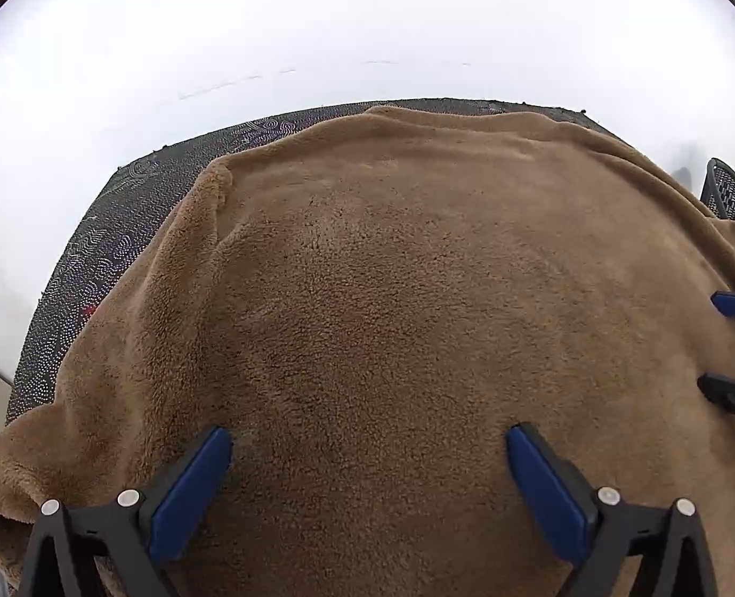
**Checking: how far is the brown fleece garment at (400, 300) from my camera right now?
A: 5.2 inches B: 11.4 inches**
A

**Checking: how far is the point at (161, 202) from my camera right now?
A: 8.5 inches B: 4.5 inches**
A

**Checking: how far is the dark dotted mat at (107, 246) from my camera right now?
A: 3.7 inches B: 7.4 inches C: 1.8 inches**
B

